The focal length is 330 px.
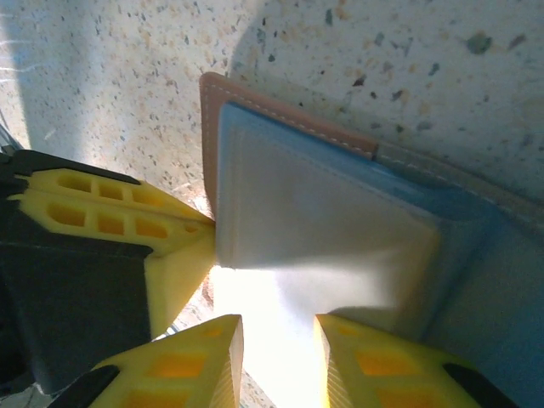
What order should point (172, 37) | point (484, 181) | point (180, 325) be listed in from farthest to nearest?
point (180, 325) > point (172, 37) > point (484, 181)

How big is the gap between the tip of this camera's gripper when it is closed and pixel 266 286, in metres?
0.02

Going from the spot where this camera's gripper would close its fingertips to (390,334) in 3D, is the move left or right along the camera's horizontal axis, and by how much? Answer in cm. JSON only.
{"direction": "right", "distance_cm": 2.6}

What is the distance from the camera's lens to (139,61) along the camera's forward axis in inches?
5.08

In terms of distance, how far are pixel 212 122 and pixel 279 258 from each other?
49 millimetres

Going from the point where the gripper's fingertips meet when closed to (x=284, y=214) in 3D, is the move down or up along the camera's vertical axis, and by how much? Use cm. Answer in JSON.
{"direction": "up", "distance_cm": 3.3}

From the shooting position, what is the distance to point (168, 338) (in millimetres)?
75

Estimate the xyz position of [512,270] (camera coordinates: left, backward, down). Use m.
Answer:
(-0.046, -0.063, 0.012)

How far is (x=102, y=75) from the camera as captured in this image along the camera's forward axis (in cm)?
15.5

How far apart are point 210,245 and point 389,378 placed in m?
0.08

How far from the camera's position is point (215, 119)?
4.21 inches

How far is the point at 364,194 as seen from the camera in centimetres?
7.1

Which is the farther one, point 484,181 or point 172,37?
point 172,37

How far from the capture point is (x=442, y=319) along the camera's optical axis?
71 millimetres

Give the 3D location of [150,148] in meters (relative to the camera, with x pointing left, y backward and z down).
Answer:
(0.055, -0.148, -0.026)

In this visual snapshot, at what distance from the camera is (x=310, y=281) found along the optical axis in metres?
0.09

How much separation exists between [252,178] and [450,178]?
1.98 inches

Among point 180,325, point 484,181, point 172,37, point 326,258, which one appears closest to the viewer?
point 484,181

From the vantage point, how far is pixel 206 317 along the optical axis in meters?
0.17

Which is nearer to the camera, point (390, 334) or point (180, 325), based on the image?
point (390, 334)

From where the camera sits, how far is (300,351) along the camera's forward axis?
0.360 feet

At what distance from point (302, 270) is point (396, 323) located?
28 mm

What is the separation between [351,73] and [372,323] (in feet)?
0.19

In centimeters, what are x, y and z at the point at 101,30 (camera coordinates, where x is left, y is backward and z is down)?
(7.4, -14.1, -7.6)

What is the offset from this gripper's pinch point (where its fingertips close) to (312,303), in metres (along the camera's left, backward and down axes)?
(-0.010, -0.002, -0.007)

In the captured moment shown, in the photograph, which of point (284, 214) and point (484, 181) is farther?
point (284, 214)
